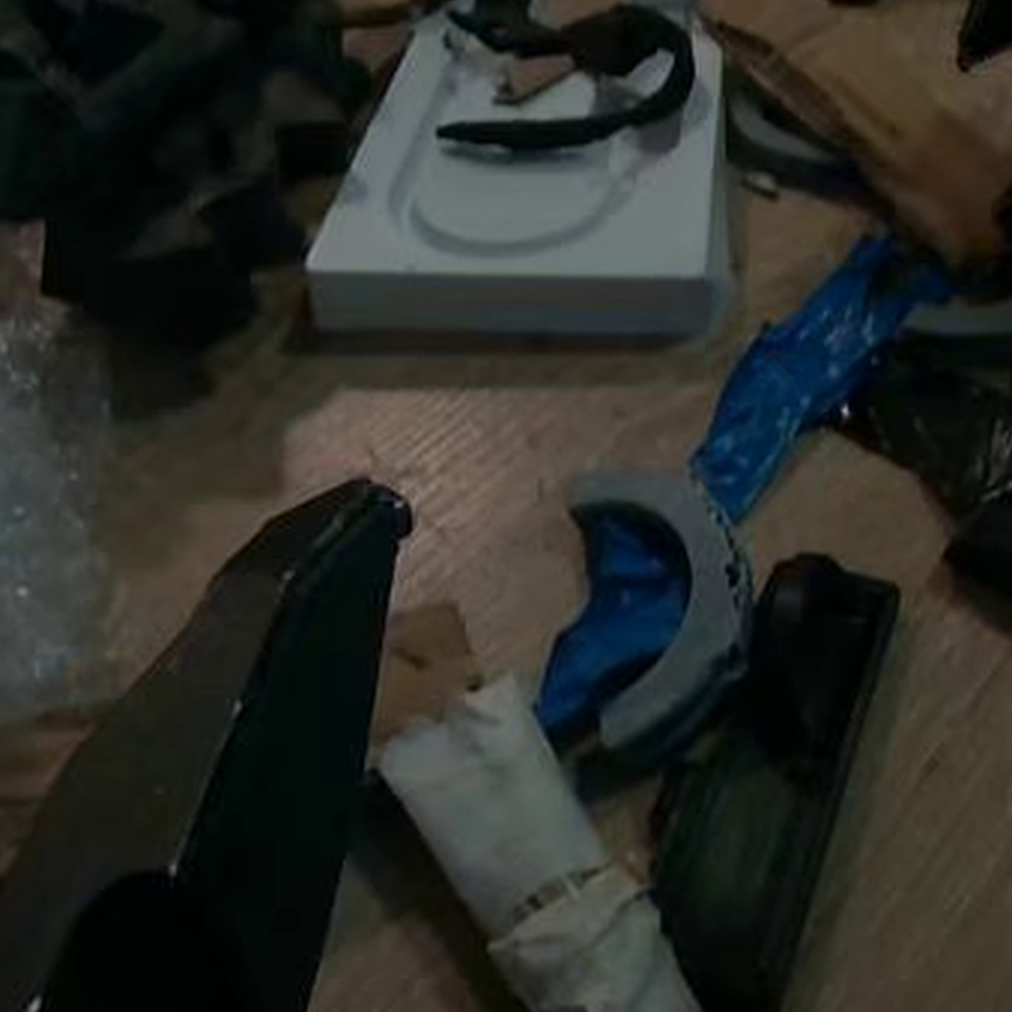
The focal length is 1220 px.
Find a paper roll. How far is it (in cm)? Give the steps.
Position in the image: (538, 858)
Endpoints: (483, 931), (610, 859)
Size in pixels = √((610 - 483)² + (931 - 859)²) = 146 px
Physical size ≈ 2.3 cm
Depth = focal length × physical size / size in pixels = 1220 × 2.3 / 146 = 19.2 cm
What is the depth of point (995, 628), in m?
0.242
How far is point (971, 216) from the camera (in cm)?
32.5
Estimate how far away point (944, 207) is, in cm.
32.8
